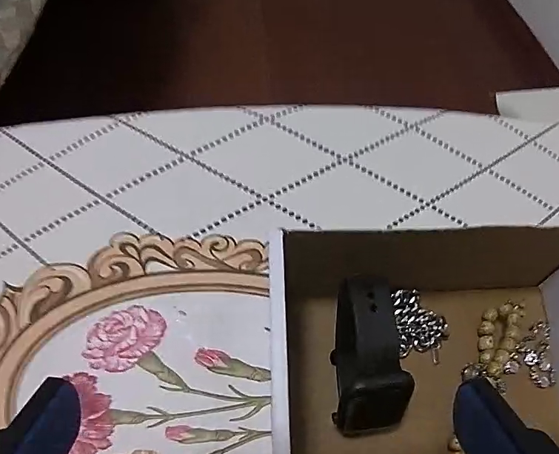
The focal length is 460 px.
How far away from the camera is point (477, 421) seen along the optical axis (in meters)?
0.094

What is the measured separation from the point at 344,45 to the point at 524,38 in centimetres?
54.1

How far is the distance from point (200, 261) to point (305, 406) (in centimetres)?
10.3

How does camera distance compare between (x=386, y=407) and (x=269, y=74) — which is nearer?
(x=386, y=407)

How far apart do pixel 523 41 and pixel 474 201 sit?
1.103m

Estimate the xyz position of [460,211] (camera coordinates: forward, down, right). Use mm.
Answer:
(289, -11, 122)

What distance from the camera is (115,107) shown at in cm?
93.6

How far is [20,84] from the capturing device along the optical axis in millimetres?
975

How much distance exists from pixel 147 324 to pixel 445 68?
1.046 m

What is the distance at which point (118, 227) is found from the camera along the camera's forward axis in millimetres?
274

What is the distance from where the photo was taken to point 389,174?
301mm

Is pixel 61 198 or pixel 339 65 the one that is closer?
pixel 61 198

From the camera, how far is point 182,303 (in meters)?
0.250

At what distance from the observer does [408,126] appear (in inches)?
12.81

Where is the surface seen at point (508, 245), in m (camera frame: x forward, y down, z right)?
(0.212, 0.008, 0.117)

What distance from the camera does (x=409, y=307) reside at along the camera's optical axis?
24.3 cm

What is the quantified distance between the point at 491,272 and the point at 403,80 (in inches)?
34.48

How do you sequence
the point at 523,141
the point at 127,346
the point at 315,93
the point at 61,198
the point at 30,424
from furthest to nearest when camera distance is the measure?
the point at 315,93 > the point at 523,141 > the point at 61,198 > the point at 127,346 > the point at 30,424

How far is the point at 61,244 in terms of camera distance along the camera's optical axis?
0.873ft

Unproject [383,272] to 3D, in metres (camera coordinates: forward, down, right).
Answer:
(0.229, 0.023, 0.053)

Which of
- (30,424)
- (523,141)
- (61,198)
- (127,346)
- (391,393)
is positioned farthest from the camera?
(523,141)

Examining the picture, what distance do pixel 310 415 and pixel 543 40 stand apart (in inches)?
47.56

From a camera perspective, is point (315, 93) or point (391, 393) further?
point (315, 93)
